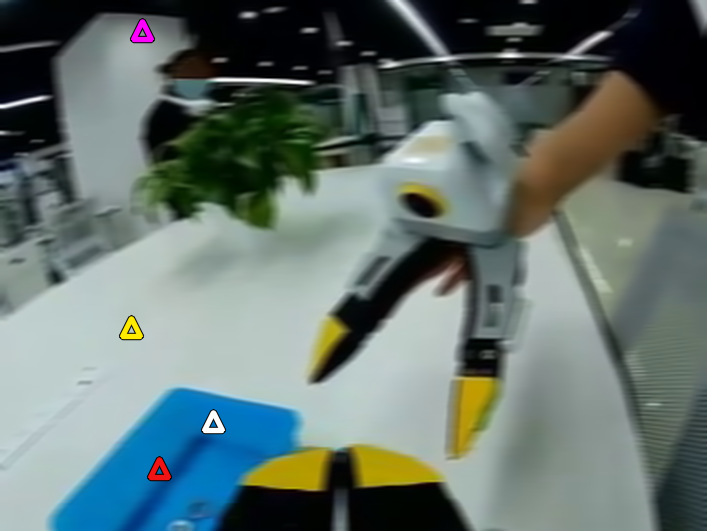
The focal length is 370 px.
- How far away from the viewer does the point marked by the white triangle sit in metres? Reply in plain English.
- I'd say 0.269 m.
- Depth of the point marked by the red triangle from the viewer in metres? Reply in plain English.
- 0.234 m from the camera.
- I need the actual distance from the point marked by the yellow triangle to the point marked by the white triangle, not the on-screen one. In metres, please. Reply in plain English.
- Somewhere around 0.335 m.
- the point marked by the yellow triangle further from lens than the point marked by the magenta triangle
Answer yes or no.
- no
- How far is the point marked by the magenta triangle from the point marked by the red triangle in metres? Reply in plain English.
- My estimate is 3.832 m.
